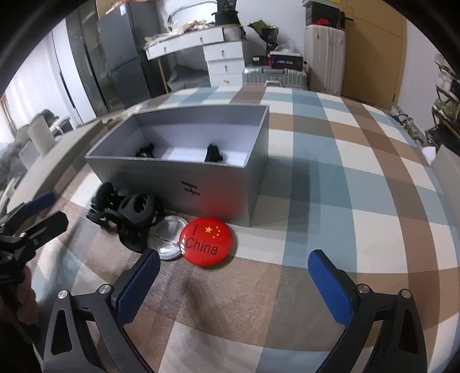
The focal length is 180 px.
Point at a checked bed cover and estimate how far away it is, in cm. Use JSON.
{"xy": [331, 178], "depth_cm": 17.1}
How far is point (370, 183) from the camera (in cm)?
16.0
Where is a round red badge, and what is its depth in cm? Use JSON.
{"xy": [208, 242], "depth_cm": 13.0}
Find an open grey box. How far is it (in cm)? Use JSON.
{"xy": [207, 184], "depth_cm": 11.8}
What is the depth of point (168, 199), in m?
0.149
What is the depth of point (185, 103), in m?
0.353
